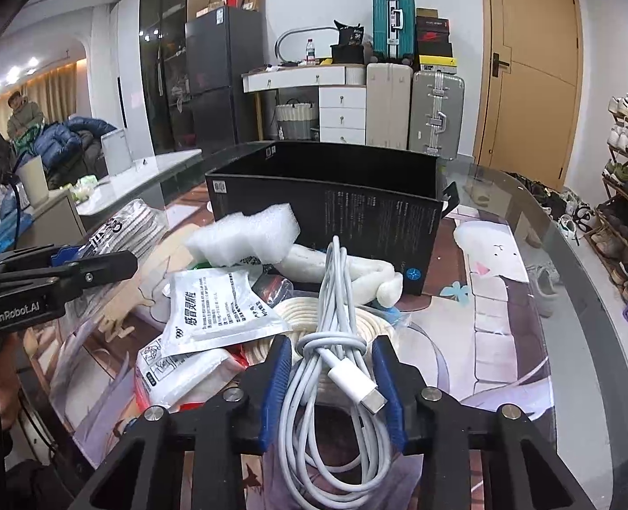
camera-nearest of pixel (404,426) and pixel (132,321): pixel (404,426)
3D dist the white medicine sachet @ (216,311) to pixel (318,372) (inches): 2.8
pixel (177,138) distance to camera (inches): 95.2
